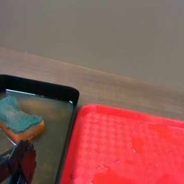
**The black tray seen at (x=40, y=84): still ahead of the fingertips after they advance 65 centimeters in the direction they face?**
no

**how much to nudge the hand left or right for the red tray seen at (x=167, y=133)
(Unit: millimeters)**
122 millimeters right

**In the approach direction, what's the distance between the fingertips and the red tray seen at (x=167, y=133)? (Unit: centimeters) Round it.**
24 centimeters

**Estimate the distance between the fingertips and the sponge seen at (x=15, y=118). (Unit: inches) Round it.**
10 inches

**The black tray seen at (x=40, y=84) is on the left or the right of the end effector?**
left

